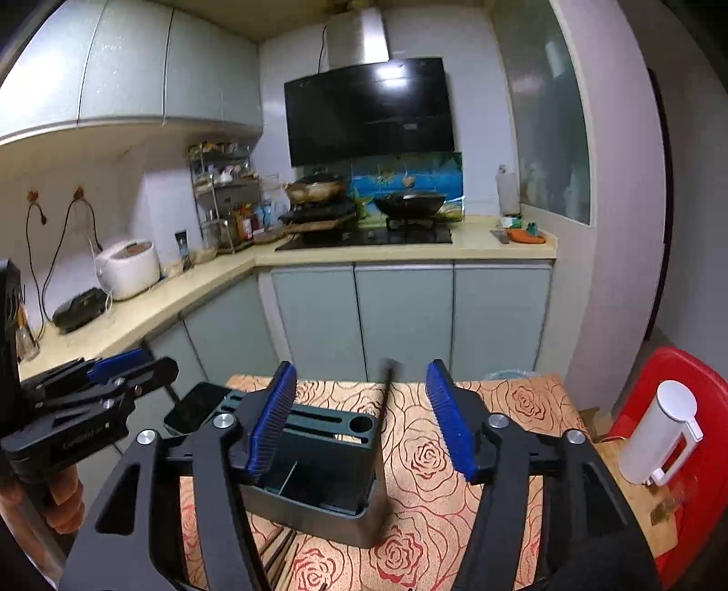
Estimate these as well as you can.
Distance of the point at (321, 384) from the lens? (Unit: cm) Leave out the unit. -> 50.0
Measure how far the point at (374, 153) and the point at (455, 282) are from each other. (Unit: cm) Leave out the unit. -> 76.4
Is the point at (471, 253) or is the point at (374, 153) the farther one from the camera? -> point at (374, 153)
